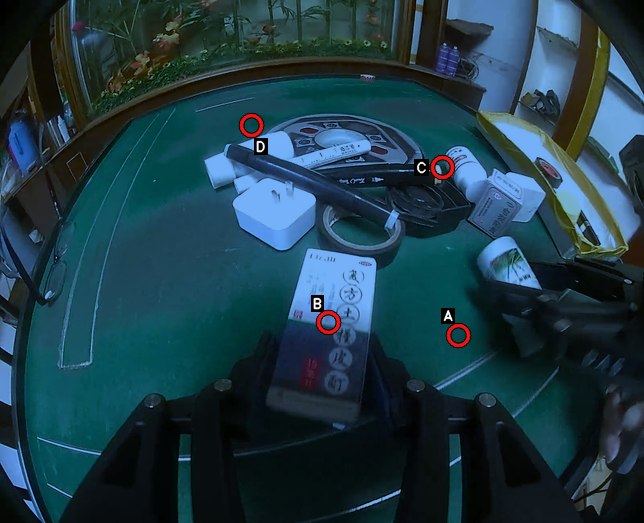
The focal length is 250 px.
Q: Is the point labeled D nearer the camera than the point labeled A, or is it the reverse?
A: point labeled A
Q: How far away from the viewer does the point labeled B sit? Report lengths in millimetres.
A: 90
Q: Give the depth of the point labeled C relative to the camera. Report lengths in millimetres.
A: 232
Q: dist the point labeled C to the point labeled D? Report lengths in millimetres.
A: 247
